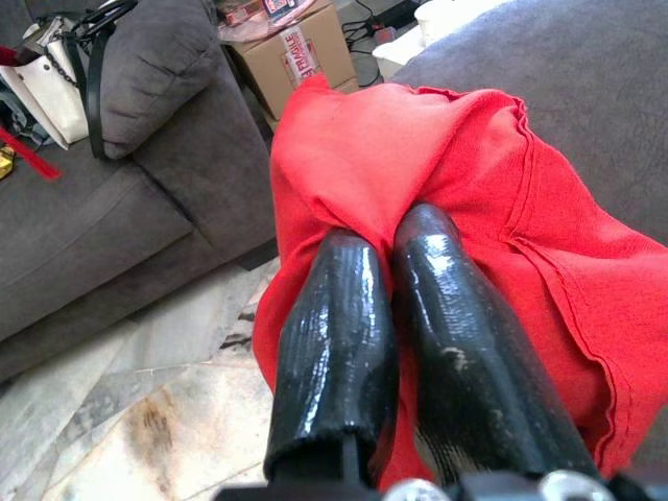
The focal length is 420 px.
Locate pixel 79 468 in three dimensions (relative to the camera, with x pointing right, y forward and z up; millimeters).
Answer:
(-526, 877, -460)

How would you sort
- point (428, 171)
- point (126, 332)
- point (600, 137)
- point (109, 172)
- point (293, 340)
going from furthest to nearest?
point (126, 332) > point (109, 172) > point (600, 137) > point (428, 171) > point (293, 340)

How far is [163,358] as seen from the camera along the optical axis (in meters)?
0.970

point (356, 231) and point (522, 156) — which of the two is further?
point (522, 156)

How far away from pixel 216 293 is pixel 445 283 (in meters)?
1.024

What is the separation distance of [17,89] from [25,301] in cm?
39.6

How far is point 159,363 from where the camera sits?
0.967 meters

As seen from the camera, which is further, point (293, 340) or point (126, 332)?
point (126, 332)

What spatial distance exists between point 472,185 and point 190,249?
881mm

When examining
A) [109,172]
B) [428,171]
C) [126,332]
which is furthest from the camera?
[126,332]

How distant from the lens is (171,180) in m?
0.793

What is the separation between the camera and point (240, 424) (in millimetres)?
814

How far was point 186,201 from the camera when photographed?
0.833 m

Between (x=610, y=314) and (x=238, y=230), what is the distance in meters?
0.868

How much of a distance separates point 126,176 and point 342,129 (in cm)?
74.5

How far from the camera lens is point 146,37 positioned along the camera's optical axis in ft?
2.124

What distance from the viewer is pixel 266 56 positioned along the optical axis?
35.07 inches

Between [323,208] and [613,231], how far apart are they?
2.97 inches

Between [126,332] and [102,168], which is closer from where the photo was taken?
[102,168]

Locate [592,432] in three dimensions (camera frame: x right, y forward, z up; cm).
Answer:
(5.1, 8.5, -3.7)

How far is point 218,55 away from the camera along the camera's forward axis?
2.252 ft

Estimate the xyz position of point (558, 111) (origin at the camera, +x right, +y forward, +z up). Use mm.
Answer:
(139, 263, 83)

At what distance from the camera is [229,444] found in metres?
0.799
